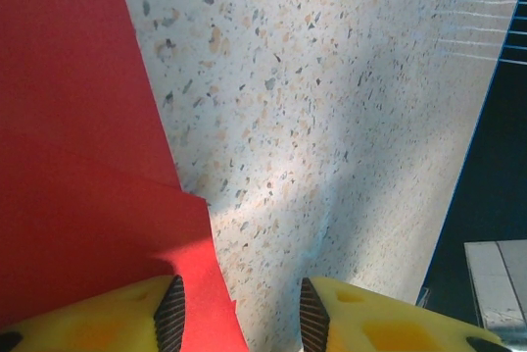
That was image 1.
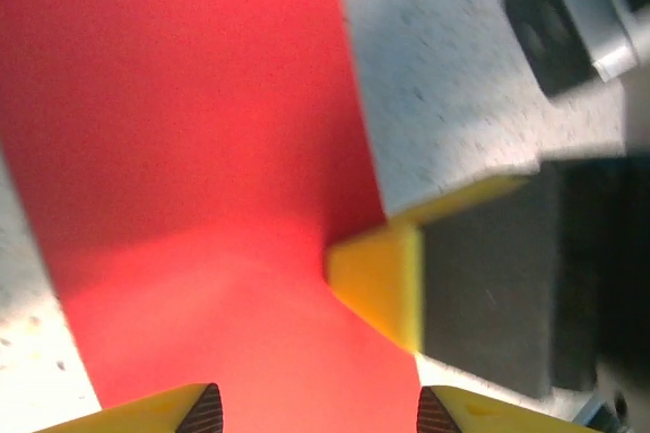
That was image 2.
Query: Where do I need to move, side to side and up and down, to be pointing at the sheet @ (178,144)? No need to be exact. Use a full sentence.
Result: To center the sheet @ (178,144) on the tool axis, the gripper moves 4 cm left and 4 cm up.
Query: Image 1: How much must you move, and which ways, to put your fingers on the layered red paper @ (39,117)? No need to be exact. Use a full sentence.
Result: The move that takes the tool tip to the layered red paper @ (39,117), in its own frame, is 3 cm left, 5 cm up and 1 cm back.
